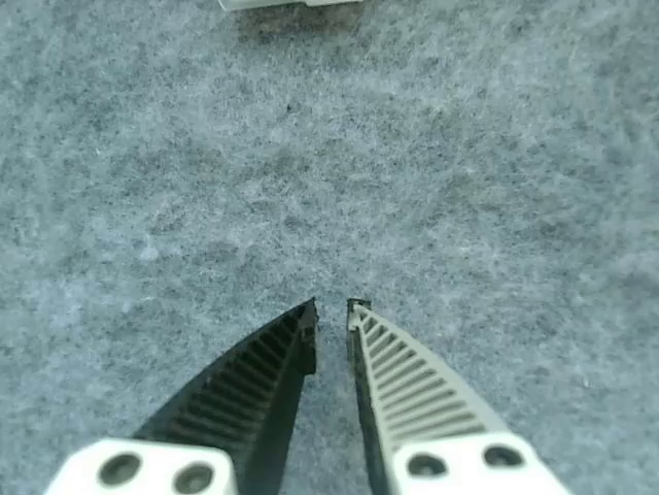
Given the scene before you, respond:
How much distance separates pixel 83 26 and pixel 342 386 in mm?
138

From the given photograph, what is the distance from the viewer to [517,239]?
12.7cm

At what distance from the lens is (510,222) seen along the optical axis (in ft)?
0.42

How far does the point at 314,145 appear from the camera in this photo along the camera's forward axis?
0.14 m

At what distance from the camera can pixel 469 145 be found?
13.0 cm

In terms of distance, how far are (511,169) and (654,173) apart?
36 millimetres

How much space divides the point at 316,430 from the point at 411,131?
0.09 metres

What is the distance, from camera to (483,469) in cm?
7.2

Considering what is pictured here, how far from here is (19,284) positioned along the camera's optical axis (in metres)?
0.15

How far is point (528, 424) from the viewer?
0.12m

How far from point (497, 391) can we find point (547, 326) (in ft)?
0.07

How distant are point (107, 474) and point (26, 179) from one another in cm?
11.4

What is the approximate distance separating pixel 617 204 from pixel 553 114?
2.9 centimetres

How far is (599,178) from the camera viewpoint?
0.12m

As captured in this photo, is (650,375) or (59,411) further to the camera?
(59,411)

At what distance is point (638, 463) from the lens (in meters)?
0.12

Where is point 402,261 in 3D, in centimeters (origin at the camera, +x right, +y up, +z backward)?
(2.1, -0.4, -13.1)

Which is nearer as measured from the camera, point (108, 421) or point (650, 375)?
point (650, 375)

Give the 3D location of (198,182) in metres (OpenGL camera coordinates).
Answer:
(-0.040, 0.020, -0.140)

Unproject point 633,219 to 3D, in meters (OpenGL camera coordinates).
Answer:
(0.080, 0.008, -0.123)
